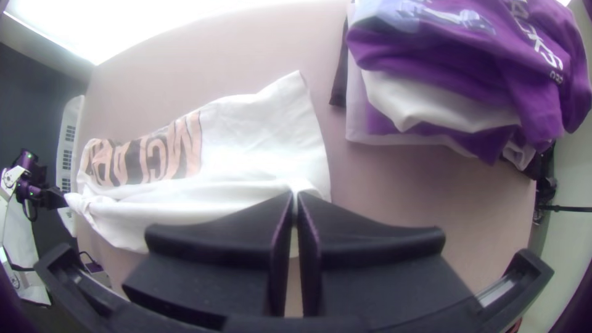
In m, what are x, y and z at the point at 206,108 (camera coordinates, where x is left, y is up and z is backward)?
(0.127, 0.046, -0.280)

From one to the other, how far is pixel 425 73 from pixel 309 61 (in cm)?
17.7

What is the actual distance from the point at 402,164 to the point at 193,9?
49.4 centimetres

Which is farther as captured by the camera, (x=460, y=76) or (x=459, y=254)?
(x=459, y=254)

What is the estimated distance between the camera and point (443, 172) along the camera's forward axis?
208 millimetres

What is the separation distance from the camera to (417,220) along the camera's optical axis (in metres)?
0.207

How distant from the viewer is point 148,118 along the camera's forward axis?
1.083 ft

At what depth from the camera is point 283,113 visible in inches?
9.29

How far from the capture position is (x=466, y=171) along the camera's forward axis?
0.654 ft

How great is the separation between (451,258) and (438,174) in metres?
0.117

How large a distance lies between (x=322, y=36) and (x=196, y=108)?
0.717 ft

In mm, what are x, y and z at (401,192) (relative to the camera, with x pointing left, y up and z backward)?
(-121, -59, -218)

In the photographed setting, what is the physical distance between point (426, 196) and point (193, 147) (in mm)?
310

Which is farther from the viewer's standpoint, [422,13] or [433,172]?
[433,172]

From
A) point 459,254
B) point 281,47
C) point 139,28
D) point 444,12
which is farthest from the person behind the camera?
point 139,28

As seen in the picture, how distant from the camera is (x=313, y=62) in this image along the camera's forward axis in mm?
270

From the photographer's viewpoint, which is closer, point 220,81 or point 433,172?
point 433,172

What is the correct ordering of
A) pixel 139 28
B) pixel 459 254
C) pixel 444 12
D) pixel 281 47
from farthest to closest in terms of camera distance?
pixel 139 28
pixel 281 47
pixel 459 254
pixel 444 12

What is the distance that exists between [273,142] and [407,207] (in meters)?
0.174

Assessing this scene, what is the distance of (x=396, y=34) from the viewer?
0.118 m

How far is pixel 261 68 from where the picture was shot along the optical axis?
28.7 centimetres

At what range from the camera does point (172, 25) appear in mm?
370

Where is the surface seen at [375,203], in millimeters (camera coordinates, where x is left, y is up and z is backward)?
(-89, -71, -223)
